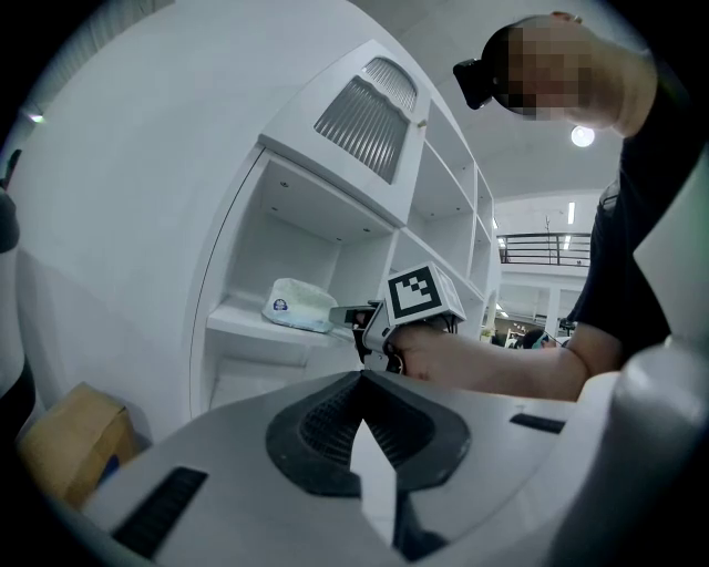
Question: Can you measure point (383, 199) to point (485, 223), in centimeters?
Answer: Around 84.7 cm.

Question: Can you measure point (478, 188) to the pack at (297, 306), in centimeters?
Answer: Around 108.4 cm.

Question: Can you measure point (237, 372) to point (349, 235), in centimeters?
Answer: Around 47.8 cm.

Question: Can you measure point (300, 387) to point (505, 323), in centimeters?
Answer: Around 651.3 cm.

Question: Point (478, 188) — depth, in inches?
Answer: 29.3 in.

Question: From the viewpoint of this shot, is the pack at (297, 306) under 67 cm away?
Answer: yes

